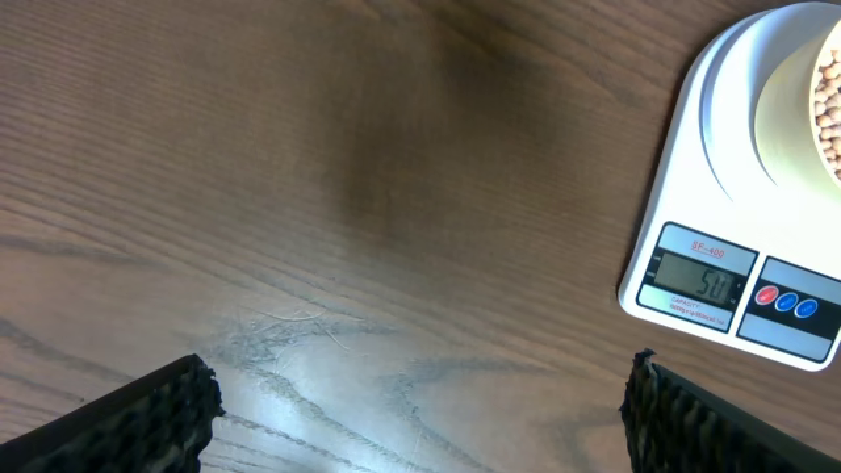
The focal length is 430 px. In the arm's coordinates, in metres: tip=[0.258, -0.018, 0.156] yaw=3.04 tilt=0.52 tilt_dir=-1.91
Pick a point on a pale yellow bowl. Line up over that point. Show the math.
Pale yellow bowl: at (798, 168)
Spot straight below the gripper: (386, 304)
Error right in the picture ~ 0.219 m
Error up in the picture ~ 0.080 m
Picture right, in the arm's axes = (cos(yaw), sin(yaw)) = (cos(3.04), sin(3.04)) = (-0.995, 0.101)
Picture up, in the arm's axes = (-sin(yaw), cos(yaw)) = (-0.101, -0.995)
Move = error right * picture right + error up * picture up = 0.219 * (-0.995, 0.101) + 0.080 * (-0.101, -0.995) = (-0.226, -0.057) m
Goal = tip + move = (0.258, -0.018) + (-0.226, -0.057) = (0.032, -0.075) m
Length of the move = sqrt((-0.226)**2 + (-0.057)**2) = 0.233 m
Lined up to begin with (within 0.02 m)? 0.233 >= 0.02, so no
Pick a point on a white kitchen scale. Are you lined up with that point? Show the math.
White kitchen scale: at (733, 273)
Spot straight below the gripper: (386, 304)
Error right in the picture ~ 0.216 m
Error up in the picture ~ 0.021 m
Picture right, in the arm's axes = (cos(yaw), sin(yaw)) = (cos(3.04), sin(3.04)) = (-0.995, 0.101)
Picture up, in the arm's axes = (-sin(yaw), cos(yaw)) = (-0.101, -0.995)
Move = error right * picture right + error up * picture up = 0.216 * (-0.995, 0.101) + 0.021 * (-0.101, -0.995) = (-0.217, 0.001) m
Goal = tip + move = (0.258, -0.018) + (-0.217, 0.001) = (0.041, -0.017) m
Length of the move = sqrt((-0.217)**2 + 0.001**2) = 0.217 m
Lined up (within 0.02 m)? 0.217 >= 0.02, so no
